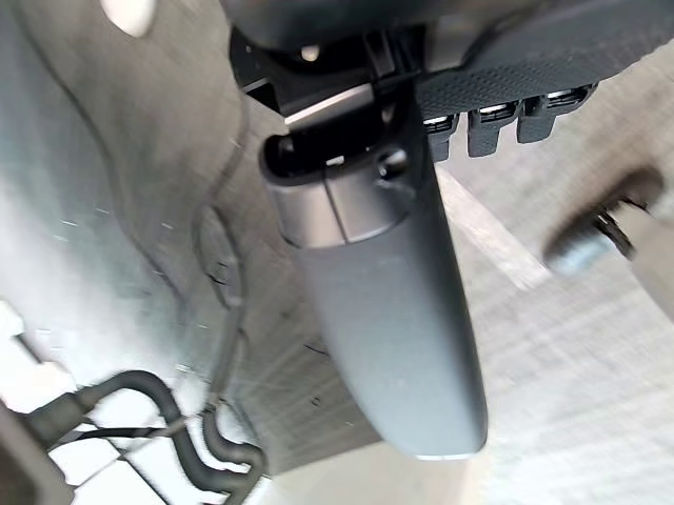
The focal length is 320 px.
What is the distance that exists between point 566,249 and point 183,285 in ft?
3.08

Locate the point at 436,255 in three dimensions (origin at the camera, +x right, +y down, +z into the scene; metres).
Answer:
(0.016, 0.000, 0.054)

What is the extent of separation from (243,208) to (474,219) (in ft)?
1.70

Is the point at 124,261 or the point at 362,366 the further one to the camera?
the point at 124,261

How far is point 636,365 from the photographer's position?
2.105 feet

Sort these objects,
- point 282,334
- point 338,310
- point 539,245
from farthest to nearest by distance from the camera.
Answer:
point 282,334 > point 539,245 > point 338,310

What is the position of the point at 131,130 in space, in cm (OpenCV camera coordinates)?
(-53.0, -31.2, 79.1)

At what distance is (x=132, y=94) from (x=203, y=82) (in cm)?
21.4

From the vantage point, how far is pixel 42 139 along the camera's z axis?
35.66 inches

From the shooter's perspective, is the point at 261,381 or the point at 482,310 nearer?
the point at 482,310

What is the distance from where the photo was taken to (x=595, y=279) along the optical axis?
1.965ft

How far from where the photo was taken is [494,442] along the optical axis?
0.81m

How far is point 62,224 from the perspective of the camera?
1.00 meters

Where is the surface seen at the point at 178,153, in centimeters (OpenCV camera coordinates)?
(-40.0, -24.9, 76.9)

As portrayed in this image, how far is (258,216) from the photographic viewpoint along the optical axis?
2.500 ft

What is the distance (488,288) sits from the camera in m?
0.67

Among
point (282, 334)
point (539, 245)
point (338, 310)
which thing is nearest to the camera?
point (338, 310)

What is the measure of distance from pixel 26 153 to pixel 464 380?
1.36 meters

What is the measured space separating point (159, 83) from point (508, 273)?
2.821ft

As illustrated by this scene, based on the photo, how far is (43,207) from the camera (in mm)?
1001

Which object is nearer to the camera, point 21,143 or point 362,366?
point 362,366

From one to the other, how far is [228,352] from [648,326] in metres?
1.01

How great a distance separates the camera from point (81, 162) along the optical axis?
0.89 meters
